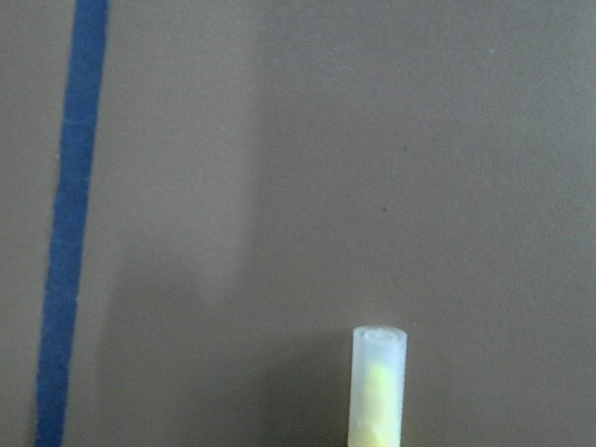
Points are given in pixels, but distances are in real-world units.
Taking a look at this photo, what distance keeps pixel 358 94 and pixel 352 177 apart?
0.081 feet

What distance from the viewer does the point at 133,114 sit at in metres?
0.141

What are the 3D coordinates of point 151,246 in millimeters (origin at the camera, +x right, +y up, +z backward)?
(-44, -7, -145)

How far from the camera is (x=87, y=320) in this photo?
14.7 centimetres

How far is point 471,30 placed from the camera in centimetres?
14.0

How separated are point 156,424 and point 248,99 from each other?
10.4 centimetres

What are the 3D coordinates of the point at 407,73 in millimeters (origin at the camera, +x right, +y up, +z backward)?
(32, 44, -141)

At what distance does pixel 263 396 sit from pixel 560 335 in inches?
3.70

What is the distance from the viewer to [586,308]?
149 mm

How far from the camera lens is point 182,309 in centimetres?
14.8

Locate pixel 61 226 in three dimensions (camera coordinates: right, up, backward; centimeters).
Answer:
(-7.1, -0.1, -14.4)

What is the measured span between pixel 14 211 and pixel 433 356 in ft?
0.442

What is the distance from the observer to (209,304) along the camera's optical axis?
147 millimetres

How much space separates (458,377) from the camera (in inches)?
5.95

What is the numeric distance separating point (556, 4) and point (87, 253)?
0.158 meters

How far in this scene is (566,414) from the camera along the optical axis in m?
0.153

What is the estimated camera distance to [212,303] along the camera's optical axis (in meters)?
0.147

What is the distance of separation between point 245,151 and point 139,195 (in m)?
0.034
